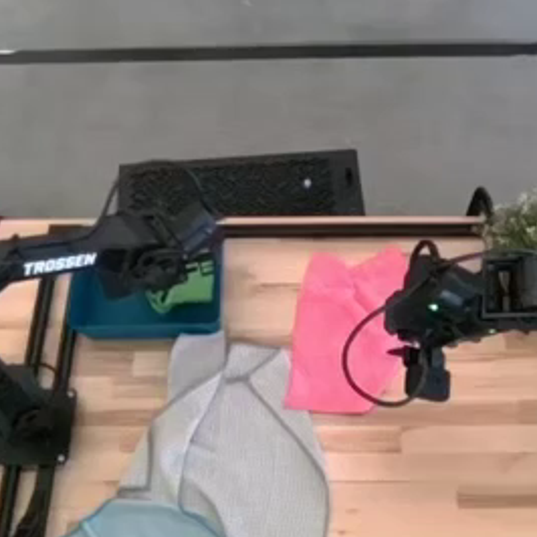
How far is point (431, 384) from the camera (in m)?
0.799
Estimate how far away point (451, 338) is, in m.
0.783
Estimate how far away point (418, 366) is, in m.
0.798
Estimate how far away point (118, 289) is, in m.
0.981
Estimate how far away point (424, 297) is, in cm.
69.2
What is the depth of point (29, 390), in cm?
89.8
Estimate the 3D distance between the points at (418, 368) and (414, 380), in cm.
1.6
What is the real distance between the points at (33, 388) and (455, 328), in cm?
58.3
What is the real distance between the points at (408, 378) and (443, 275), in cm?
17.0
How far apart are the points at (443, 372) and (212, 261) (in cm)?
40.1
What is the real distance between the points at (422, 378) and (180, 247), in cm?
36.3
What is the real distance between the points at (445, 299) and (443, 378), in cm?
15.2
